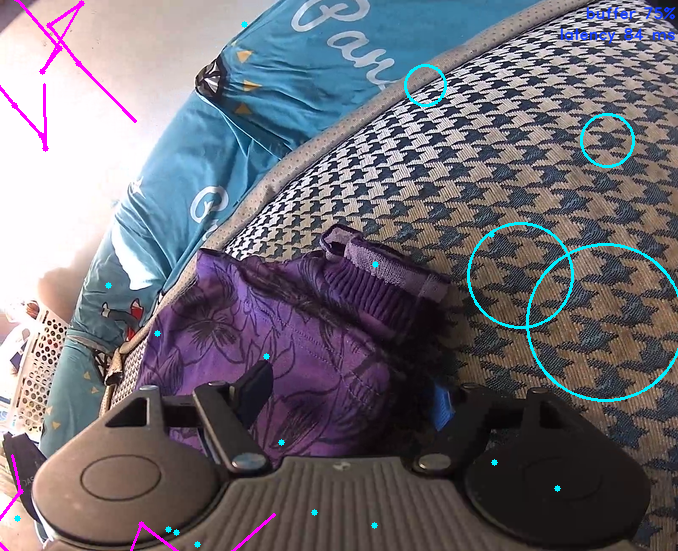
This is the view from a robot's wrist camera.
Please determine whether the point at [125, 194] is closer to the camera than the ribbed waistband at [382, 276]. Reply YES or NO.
NO.
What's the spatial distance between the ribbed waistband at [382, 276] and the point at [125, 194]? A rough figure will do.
483 millimeters.
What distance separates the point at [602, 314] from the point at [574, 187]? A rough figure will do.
71 millimeters.
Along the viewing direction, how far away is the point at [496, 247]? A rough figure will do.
153 millimeters.
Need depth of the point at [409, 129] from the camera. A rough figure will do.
240 millimeters.
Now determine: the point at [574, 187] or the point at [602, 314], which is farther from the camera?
The point at [574, 187].
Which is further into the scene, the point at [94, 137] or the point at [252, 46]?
The point at [94, 137].
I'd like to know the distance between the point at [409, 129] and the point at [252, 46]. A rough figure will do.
217 millimeters.
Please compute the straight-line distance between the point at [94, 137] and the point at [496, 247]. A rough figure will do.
613 millimeters.
